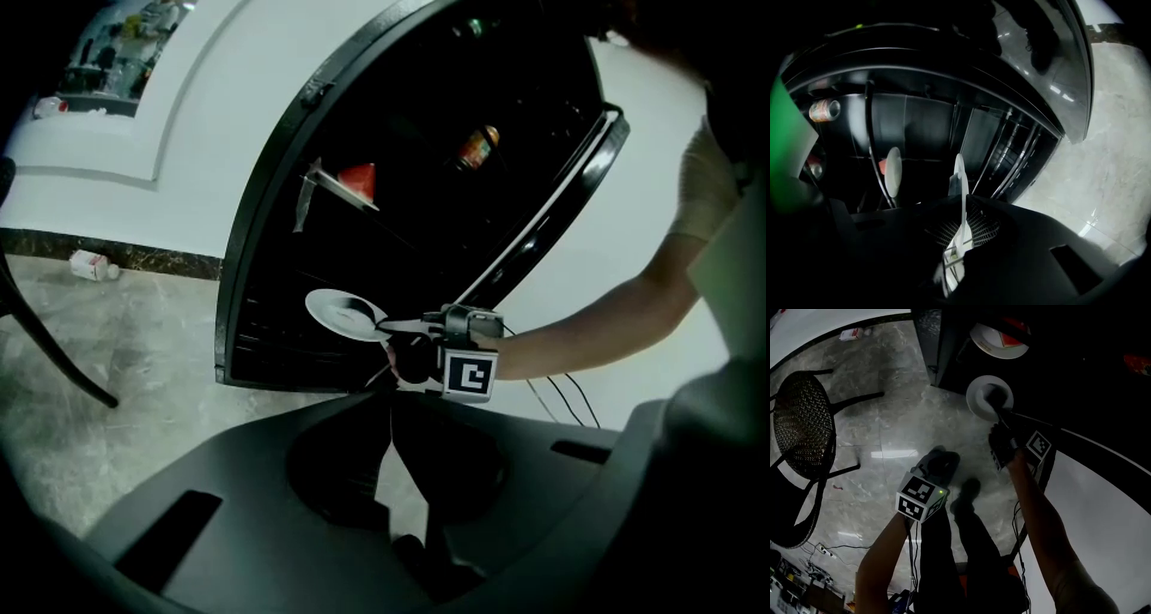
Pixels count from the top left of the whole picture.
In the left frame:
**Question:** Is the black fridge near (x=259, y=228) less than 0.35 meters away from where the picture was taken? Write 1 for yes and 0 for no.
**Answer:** 1

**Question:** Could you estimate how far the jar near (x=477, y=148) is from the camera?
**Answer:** It's about 0.278 meters away.

